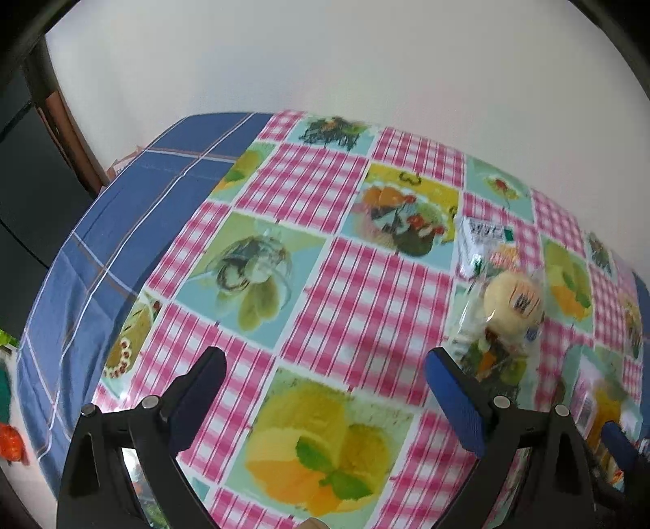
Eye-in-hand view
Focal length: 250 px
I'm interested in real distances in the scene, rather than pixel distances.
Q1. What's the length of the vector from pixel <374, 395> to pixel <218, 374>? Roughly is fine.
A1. 124 millimetres.

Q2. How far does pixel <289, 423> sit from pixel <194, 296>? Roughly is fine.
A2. 144 millimetres.

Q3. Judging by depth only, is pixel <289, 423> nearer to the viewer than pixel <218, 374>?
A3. No.

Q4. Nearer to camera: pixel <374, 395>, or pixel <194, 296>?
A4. Pixel <374, 395>.

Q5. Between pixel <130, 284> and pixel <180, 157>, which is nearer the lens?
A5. Pixel <130, 284>.

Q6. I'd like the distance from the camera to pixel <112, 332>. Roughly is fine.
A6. 196 millimetres.

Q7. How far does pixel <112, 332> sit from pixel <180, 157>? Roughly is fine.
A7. 300 millimetres.

